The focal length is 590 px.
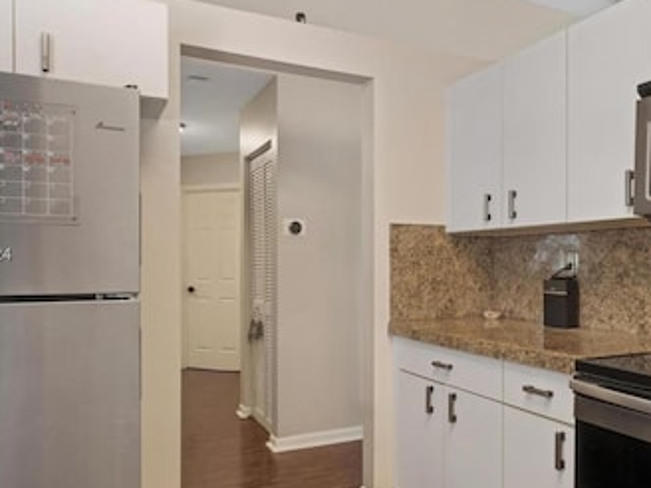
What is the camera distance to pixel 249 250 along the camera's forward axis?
4.99 metres

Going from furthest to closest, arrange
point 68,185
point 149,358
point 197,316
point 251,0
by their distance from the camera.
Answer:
point 197,316 > point 251,0 > point 149,358 > point 68,185

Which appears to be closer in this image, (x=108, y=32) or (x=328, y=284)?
(x=108, y=32)

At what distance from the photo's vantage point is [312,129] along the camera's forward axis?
4.21 meters

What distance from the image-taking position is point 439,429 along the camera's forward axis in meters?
2.51

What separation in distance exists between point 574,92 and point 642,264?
0.75m

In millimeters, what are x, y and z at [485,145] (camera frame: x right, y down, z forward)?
(752, -456, 2704)

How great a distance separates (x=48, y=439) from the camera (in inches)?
59.1

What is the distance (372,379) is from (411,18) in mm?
1993

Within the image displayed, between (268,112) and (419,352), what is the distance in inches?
92.6

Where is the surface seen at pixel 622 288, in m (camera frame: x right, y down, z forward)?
(1.25, 0.19, 2.37)

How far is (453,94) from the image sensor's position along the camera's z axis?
9.69ft

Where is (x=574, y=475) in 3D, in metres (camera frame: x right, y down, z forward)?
(0.77, 0.71, 1.74)

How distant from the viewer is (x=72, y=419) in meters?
1.52

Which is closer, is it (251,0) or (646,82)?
(646,82)

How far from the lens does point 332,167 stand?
428cm

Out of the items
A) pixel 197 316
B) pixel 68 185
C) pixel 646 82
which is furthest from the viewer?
pixel 197 316

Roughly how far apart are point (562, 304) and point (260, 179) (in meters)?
2.74

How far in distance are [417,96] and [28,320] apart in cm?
216

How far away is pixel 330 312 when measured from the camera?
13.9ft

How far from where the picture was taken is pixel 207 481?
344 centimetres

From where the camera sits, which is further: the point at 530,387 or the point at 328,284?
the point at 328,284

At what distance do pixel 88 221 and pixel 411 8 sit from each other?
7.90ft
